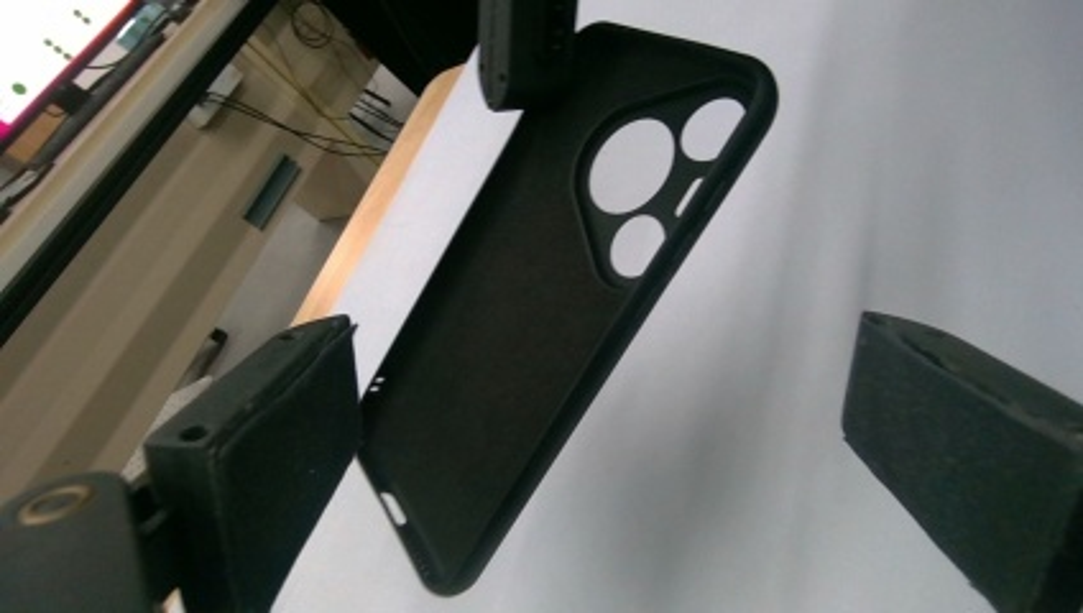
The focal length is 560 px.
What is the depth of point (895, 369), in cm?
8.3
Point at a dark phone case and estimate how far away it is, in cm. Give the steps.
Pixel: (527, 312)
Edge pixels: (397, 503), (695, 45)
Size in the image = √((695 - 397)² + (503 - 45)²) = 546 px
Physical size ≈ 16.0 cm
Distance = focal length · physical size / size in the image = 560 · 16.0 / 546 = 16.4 cm
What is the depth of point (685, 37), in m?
0.39
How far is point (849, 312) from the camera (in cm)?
22.6
